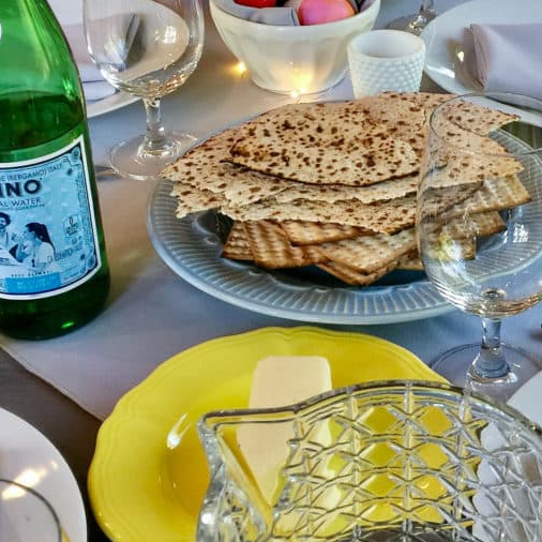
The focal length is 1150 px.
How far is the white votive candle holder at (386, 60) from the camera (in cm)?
94.2
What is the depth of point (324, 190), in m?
0.76
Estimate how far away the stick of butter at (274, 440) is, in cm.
58.0
